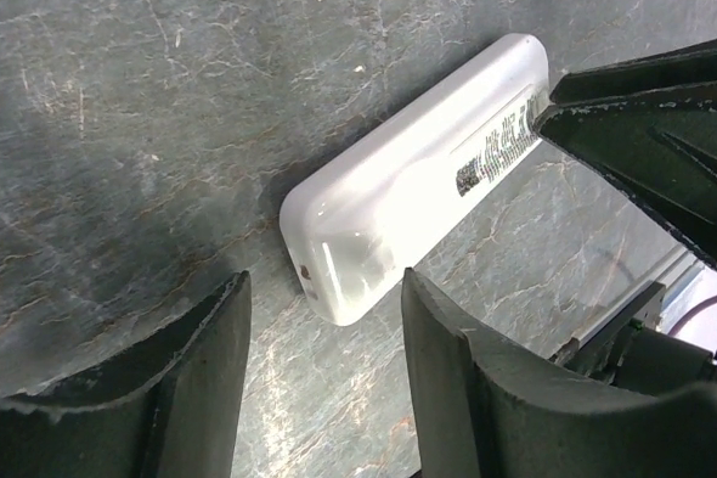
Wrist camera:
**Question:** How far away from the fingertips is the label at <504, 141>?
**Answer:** ~3.4 in

